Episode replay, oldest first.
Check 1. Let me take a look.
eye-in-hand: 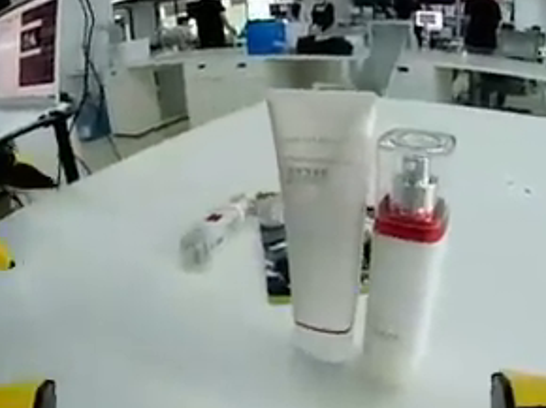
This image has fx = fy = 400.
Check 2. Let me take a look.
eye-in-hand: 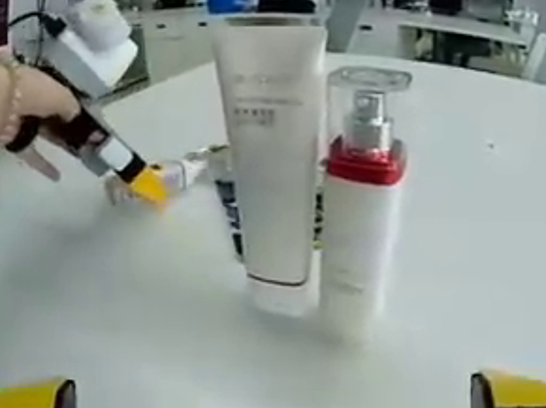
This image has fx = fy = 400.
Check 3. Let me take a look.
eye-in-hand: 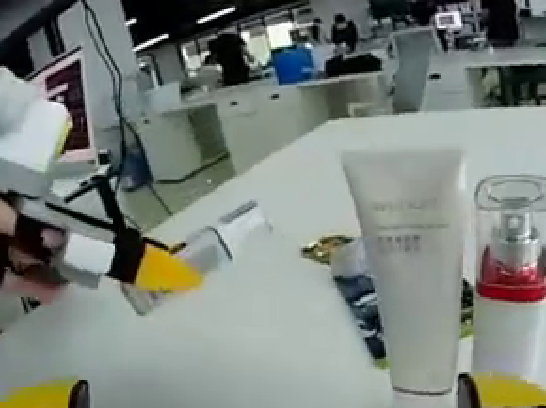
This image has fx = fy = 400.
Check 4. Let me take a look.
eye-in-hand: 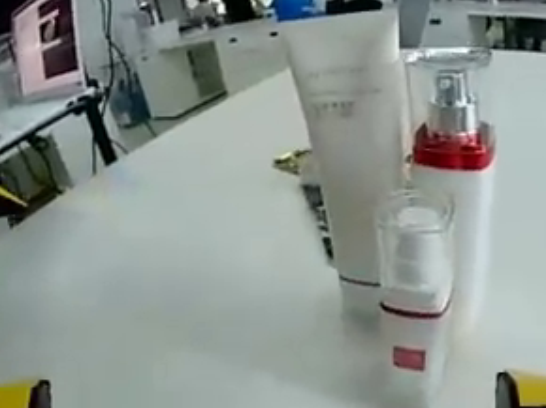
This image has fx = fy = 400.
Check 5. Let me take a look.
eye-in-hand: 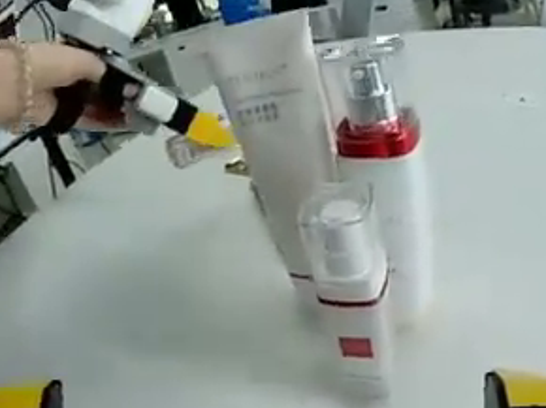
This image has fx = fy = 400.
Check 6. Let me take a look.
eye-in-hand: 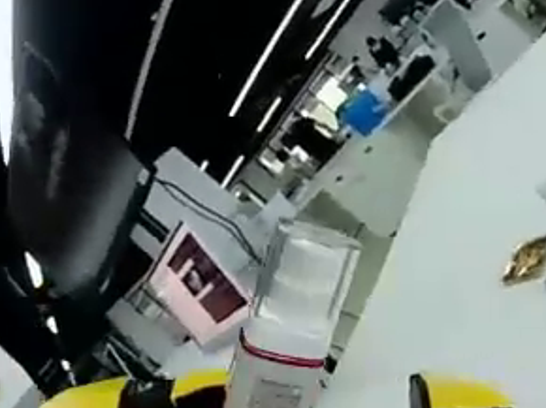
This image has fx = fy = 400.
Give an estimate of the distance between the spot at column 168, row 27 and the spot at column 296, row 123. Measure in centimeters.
around 205.7 centimeters
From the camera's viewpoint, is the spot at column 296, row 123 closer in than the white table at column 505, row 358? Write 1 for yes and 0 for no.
0
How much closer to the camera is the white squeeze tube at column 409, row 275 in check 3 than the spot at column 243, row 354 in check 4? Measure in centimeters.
5.7 centimeters
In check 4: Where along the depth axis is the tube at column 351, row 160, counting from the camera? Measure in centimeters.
around 20.2 centimeters
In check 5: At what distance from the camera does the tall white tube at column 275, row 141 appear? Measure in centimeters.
around 20.7 centimeters
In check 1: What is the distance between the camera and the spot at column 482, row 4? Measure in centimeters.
around 347.7 centimeters
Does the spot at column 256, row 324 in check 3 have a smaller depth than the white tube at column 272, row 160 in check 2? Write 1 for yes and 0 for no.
0
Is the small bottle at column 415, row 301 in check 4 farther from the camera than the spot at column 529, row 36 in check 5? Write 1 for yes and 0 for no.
0
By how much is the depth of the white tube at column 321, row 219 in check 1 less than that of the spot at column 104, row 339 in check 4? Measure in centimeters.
6.2 centimeters
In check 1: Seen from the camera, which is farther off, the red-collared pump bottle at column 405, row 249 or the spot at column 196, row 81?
the spot at column 196, row 81
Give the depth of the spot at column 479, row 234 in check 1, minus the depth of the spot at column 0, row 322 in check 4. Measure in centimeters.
8.1 centimeters
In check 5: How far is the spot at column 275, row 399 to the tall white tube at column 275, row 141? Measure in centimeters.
around 14.8 centimeters
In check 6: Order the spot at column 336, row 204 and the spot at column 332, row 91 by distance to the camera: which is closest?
the spot at column 336, row 204
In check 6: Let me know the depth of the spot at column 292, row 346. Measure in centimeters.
around 11.3 centimeters
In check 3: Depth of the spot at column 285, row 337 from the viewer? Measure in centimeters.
around 36.1 centimeters
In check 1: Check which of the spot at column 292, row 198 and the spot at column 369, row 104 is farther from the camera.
the spot at column 292, row 198
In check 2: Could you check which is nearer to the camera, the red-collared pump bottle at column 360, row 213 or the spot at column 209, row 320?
the red-collared pump bottle at column 360, row 213
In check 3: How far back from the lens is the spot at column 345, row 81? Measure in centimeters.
around 277.7 centimeters
